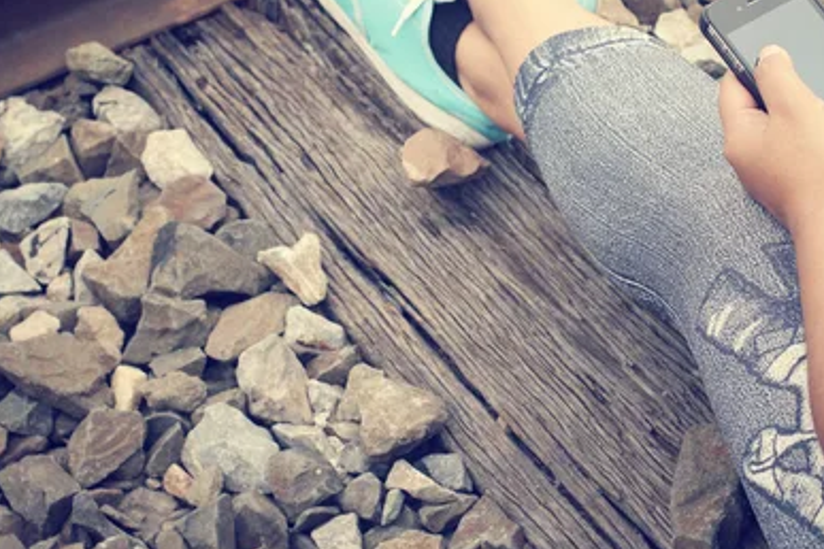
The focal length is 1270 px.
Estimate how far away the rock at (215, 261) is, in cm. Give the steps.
Opposite edges: (152, 259), (270, 275)
Real size ≈ 21.1 cm
Size in the image = √((270 - 152)² + (275 - 259)²) = 119 px
Depth = focal length × real size / size in the image = 1270 × 21.1 / 119 = 225.2 cm
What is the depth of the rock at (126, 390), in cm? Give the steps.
Opposite edges: (128, 365), (128, 411)
Real size ≈ 7.8 cm
Size in the image = 411 - 365 = 46 px
Depth = focal length × real size / size in the image = 1270 × 7.8 / 46 = 215.3 cm
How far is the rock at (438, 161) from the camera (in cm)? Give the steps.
Opposite edges: (399, 160), (486, 161)
Real size ≈ 16.3 cm
Size in the image = √((486 - 399)² + (161 - 160)²) = 87 px
Depth = focal length × real size / size in the image = 1270 × 16.3 / 87 = 237.9 cm
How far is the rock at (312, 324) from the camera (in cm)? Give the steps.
Opposite edges: (285, 313), (348, 343)
Real size ≈ 12.3 cm
Size in the image = √((348 - 285)² + (343 - 313)²) = 70 px
Depth = focal length × real size / size in the image = 1270 × 12.3 / 70 = 223.2 cm
